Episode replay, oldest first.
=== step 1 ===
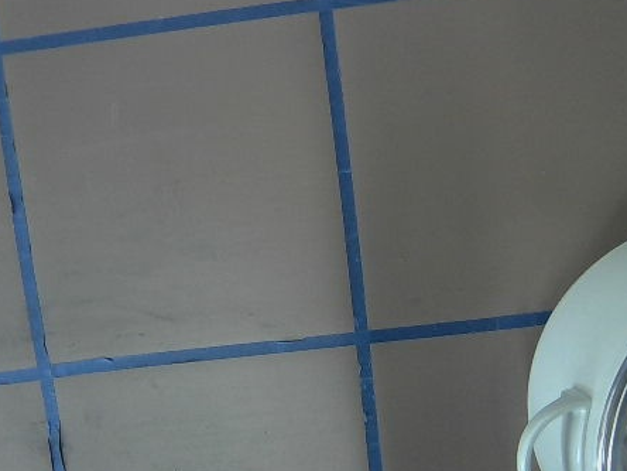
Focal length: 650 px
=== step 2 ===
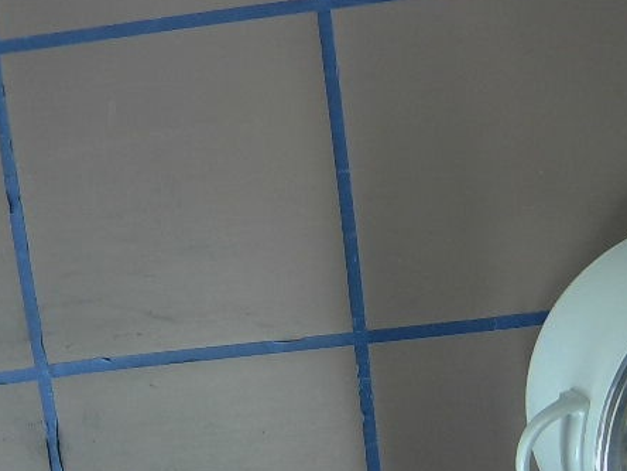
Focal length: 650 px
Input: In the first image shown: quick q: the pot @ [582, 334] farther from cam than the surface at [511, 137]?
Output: no
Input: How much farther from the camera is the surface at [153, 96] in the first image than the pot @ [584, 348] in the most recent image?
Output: 3.4in
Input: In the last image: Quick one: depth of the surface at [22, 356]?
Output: 18.9in
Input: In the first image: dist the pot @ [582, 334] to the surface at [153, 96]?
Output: 12.8in
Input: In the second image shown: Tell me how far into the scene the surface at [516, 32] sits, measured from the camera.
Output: 18.1in
